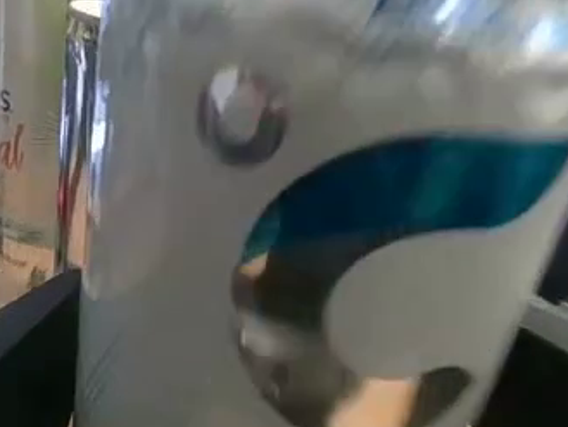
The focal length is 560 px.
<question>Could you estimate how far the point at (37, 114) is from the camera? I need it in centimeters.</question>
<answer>17</answer>
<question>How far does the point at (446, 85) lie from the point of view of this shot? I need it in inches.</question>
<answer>2</answer>
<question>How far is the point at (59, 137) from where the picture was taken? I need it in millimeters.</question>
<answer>172</answer>
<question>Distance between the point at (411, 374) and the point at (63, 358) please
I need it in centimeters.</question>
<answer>5</answer>
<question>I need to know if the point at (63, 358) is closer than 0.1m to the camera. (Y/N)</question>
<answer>Y</answer>
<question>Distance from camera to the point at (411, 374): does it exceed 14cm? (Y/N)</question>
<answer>N</answer>
